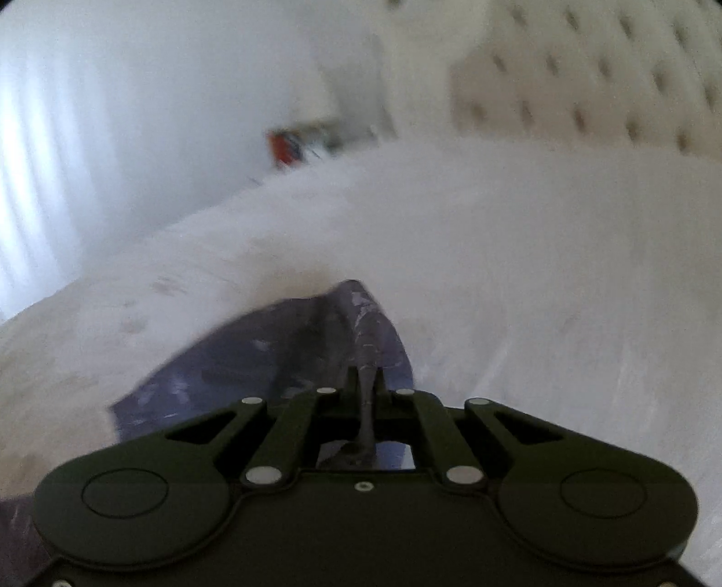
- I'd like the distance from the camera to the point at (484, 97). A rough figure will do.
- 87 centimeters from the camera.
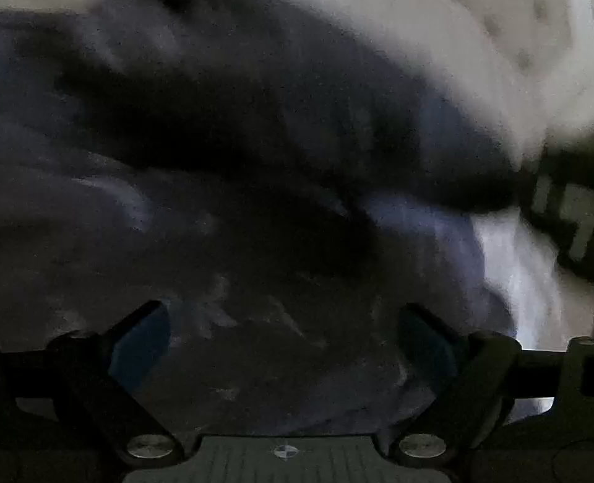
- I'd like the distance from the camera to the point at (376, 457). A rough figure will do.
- 6 centimeters from the camera.
